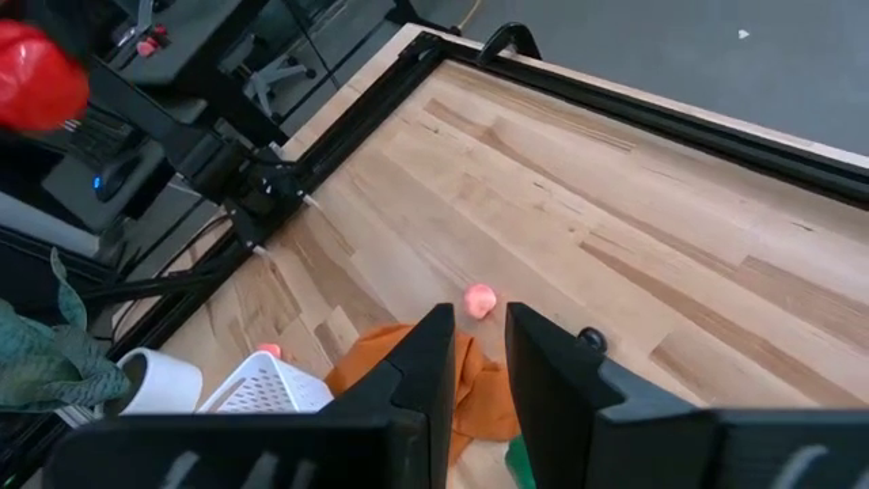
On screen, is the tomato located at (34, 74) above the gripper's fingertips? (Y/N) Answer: Y
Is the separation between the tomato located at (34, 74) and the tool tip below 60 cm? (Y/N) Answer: Y
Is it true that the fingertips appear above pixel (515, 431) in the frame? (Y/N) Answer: Y
